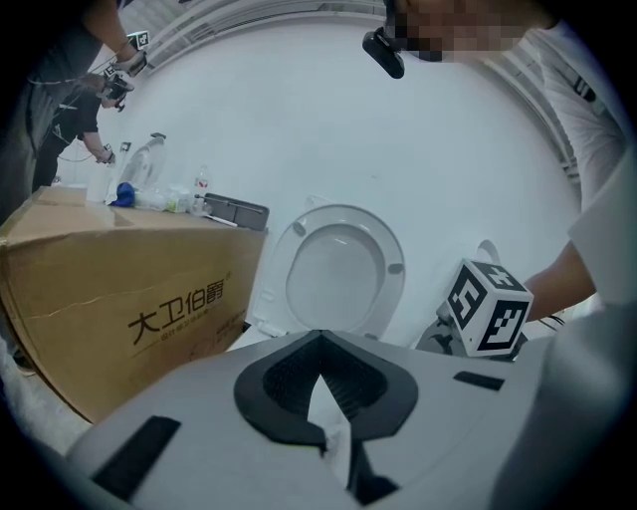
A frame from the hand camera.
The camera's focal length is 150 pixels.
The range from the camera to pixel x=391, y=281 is 360 millimetres.
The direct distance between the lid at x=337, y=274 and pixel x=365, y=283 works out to 77 millimetres.
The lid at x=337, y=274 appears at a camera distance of 386 millimetres.
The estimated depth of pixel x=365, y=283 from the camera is 378 millimetres.
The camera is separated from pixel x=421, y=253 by 638 millimetres.
